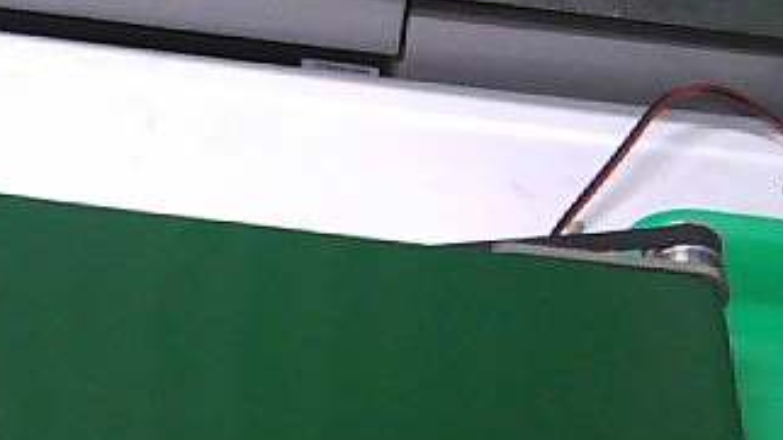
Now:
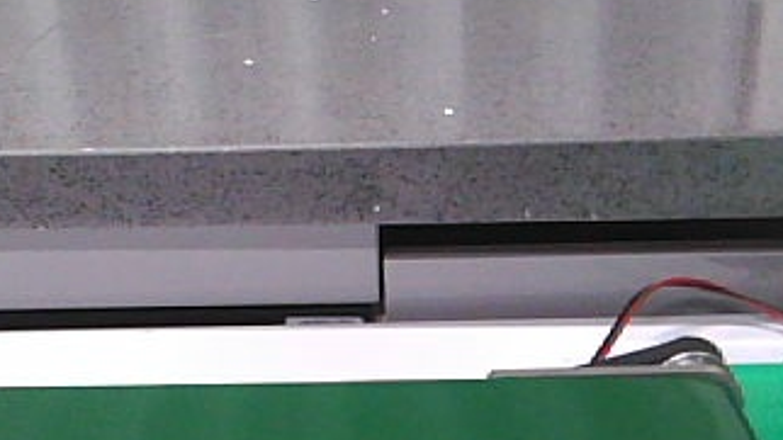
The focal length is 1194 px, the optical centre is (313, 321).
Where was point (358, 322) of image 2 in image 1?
[374, 74]
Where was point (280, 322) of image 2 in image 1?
[295, 63]
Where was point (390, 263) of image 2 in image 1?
[414, 21]
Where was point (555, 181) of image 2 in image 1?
out of view
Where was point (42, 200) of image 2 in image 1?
out of view
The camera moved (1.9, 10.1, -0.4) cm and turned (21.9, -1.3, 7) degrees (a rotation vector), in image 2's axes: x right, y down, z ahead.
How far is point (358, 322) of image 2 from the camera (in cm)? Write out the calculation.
In image 1: (374, 74)
Lens distortion: small
With the camera's turn undone = (374, 74) rotated by (-21.9, 1.3, -7) degrees = (399, 528)
Parallax in y = 528 − 322 = 206 px
Pixels from centre = 528 − 321 = 207 px
Depth = (focal length × move down − pixels from centre × move ahead) ÷ parallax = (1194 × 10.1 − 207 × (-0.4)) ÷ 206 = (12059.4 − (-82.8)) ÷ 206 = 12142.2 ÷ 206 = 58.9 cm
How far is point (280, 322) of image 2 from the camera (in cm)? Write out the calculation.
In image 1: (295, 63)
Lens distortion: small
With the camera's turn undone = (295, 63) rotated by (-21.9, 1.3, -7) degrees = (319, 527)
Parallax in y = 527 − 322 = 205 px
Pixels from centre = 527 − 321 = 206 px
Depth = (focal length × move down − pixels from centre × move ahead) ÷ parallax = (1194 × 10.1 − 206 × (-0.4)) ÷ 205 = (12059.4 − (-82.4)) ÷ 205 = 12141.8 ÷ 205 = 59.2 cm
